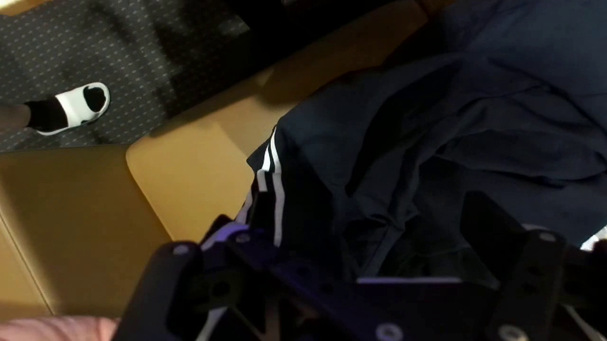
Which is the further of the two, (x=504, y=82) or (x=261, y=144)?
(x=261, y=144)

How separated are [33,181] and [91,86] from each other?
72.2cm

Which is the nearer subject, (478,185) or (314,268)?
(314,268)

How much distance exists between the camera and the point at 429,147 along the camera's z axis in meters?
0.290

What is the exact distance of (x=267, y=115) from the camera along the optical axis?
1.887 feet

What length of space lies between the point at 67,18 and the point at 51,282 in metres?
0.997

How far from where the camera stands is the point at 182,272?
9.7 cm

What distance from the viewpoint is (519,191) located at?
275 millimetres

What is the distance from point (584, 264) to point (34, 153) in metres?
0.576

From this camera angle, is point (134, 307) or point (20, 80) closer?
point (134, 307)

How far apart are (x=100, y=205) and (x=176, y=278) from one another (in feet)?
1.693

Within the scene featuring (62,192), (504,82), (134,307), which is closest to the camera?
(134,307)

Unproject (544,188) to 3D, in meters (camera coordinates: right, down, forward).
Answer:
(0.187, 0.014, 0.273)

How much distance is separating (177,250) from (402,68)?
28.4 centimetres

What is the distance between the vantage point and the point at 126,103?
1.080 m

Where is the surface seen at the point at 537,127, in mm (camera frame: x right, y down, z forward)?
(178, -34, 268)

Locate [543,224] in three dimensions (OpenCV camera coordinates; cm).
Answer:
(19.0, 4.2, 27.8)

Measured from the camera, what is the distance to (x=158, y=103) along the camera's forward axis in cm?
107.4

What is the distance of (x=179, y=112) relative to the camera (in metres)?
1.072

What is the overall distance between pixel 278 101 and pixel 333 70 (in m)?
0.102

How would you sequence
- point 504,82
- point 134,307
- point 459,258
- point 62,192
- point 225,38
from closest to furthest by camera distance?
point 134,307 < point 504,82 < point 459,258 < point 62,192 < point 225,38

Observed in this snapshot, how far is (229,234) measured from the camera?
0.387 ft

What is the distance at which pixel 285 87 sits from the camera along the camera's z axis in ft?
1.886
